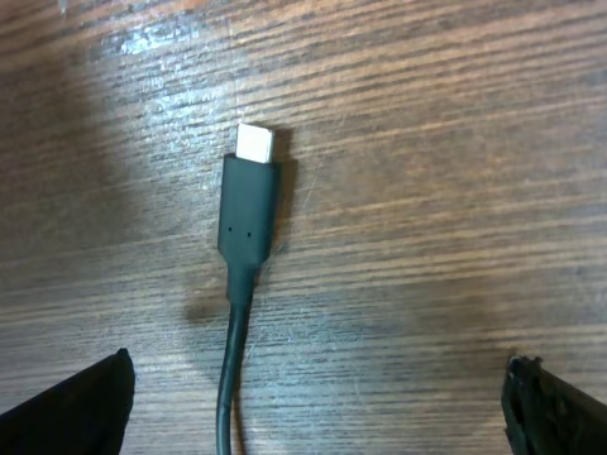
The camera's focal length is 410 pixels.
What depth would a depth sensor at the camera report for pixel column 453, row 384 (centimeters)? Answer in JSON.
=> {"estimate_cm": 9.7}
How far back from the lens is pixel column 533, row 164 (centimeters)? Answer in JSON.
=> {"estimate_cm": 7.9}
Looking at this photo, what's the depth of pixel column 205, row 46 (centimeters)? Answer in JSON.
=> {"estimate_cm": 8.6}
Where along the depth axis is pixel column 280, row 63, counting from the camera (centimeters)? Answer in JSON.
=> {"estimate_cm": 8.4}
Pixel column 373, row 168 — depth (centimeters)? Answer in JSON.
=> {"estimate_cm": 8.6}
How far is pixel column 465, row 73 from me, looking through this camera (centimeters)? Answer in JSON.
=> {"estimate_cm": 7.7}
